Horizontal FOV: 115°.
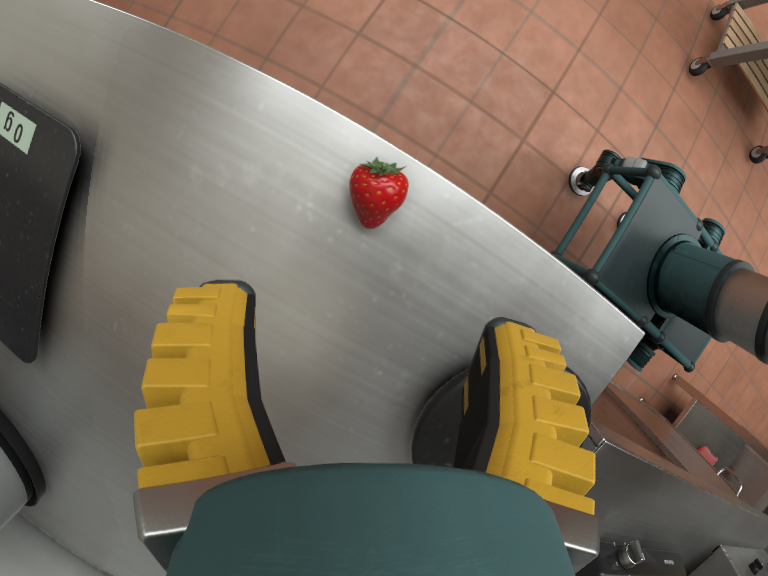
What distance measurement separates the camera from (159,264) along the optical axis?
0.774 feet

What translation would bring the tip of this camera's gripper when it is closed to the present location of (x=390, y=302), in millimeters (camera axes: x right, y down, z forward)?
(9, -12, 134)

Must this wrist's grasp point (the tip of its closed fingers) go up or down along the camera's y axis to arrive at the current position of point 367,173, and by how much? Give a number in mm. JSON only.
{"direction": "up", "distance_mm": 84}

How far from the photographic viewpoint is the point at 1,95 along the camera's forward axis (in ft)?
0.55

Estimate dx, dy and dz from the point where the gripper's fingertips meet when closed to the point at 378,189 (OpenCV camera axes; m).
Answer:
(0.002, -0.074, 0.084)

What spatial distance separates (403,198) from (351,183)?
30 millimetres

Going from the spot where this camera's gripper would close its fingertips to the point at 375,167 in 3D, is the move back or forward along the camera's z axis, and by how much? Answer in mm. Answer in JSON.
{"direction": "forward", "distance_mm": 92}

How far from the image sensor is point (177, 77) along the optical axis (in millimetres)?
199

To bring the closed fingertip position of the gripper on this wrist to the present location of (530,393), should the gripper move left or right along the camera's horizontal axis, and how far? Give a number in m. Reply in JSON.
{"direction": "right", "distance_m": 0.041}

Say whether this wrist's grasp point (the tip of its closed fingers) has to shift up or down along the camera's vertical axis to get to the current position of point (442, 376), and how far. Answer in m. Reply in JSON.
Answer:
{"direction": "down", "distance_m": 0.043}

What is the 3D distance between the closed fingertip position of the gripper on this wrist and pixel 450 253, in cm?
14.2

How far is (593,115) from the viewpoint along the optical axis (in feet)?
3.42

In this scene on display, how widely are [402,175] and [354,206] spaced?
0.107ft

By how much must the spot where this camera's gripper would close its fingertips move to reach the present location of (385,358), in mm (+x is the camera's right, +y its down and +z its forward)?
(6, 28, 146)

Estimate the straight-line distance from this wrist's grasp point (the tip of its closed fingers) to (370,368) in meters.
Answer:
0.15

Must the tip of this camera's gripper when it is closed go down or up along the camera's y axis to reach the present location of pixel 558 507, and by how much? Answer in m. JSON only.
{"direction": "down", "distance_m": 0.018}

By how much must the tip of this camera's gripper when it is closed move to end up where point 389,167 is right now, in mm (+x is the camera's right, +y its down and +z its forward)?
(8, -89, 93)

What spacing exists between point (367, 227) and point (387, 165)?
39 mm

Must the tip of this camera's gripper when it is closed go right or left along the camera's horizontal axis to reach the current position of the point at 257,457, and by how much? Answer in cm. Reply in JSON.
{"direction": "left", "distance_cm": 1.7}

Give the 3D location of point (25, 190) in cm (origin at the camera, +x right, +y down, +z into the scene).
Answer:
(-27.4, -7.5, 19.4)
